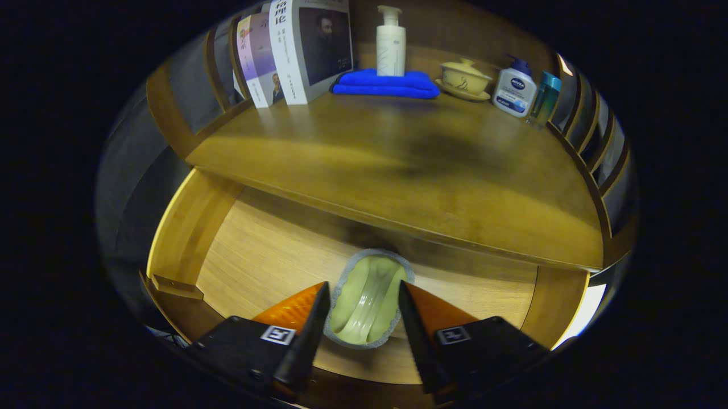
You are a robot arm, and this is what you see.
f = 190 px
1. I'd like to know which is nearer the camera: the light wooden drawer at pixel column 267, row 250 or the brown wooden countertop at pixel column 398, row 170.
The brown wooden countertop
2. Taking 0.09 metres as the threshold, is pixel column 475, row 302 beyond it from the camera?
Yes
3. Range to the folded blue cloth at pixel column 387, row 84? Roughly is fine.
0.18 metres
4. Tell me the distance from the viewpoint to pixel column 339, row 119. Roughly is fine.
0.16 metres
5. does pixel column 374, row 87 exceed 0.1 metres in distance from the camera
Yes
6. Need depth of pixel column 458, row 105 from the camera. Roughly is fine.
0.18 metres
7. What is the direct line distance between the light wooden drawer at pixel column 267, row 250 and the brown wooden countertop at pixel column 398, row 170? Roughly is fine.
0.20 metres
